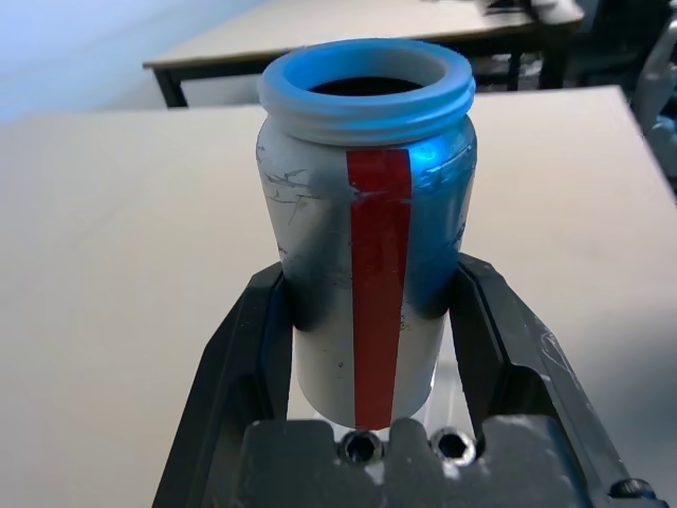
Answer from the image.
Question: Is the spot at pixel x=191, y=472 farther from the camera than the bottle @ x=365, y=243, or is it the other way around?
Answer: The bottle @ x=365, y=243

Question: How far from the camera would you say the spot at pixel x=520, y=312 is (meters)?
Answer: 0.088 m

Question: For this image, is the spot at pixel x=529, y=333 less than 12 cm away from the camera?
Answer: Yes

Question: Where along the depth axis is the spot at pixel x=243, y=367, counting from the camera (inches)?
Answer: 3.1 in

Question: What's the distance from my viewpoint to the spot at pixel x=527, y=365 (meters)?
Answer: 0.073 m

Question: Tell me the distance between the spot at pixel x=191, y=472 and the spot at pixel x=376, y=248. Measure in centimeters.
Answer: 5.2 cm

